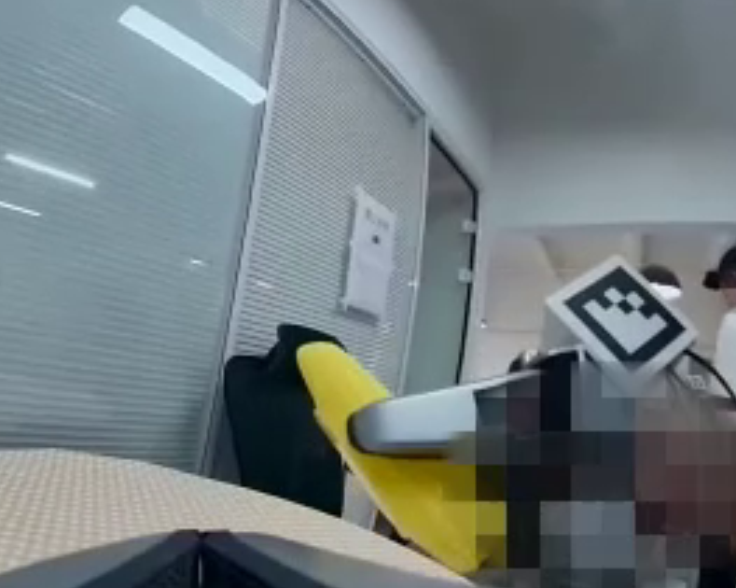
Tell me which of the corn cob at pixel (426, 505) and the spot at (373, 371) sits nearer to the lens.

The corn cob at pixel (426, 505), I think.

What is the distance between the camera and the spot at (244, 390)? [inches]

Depth: 40.0 in.

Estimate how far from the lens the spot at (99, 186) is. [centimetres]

The depth is 79.1 cm.

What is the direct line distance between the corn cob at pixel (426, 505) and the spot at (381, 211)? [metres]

Looks like 1.696 m.

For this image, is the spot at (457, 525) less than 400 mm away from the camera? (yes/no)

Yes.

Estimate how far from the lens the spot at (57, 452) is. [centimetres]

Estimated at 61.2 cm.

